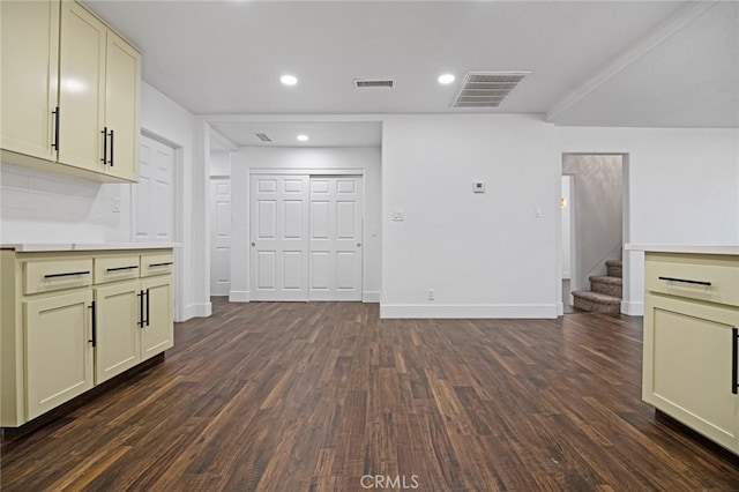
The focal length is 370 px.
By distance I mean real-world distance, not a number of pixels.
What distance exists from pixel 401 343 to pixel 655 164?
4.21 m

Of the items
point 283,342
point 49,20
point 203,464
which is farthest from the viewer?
point 283,342

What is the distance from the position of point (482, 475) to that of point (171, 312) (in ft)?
8.13

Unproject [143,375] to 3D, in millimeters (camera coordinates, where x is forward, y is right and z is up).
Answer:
(2508, -1516, -872)

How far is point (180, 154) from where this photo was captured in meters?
4.34

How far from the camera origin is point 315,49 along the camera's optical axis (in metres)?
2.96

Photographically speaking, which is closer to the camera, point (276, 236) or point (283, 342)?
point (283, 342)

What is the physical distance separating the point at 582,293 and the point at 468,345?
318 centimetres

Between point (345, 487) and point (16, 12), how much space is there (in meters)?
2.79

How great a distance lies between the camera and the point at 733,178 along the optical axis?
4859 mm

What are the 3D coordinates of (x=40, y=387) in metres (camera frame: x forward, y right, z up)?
(1.73, -1.52, -0.65)

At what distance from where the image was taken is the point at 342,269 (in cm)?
595

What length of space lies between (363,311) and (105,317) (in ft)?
10.8

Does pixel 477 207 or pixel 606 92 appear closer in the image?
pixel 606 92

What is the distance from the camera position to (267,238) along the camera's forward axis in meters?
5.94

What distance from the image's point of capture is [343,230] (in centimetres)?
596

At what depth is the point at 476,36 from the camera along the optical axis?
279 cm

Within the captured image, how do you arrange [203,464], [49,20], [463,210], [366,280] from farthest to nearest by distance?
[366,280] > [463,210] > [49,20] > [203,464]

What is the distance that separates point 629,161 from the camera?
15.9 ft

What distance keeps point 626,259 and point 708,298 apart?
3.81 meters

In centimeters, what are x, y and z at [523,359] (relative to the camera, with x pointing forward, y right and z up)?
(288, 119, -88)

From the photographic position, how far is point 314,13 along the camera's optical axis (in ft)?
8.21

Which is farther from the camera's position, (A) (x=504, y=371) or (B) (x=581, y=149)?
(B) (x=581, y=149)
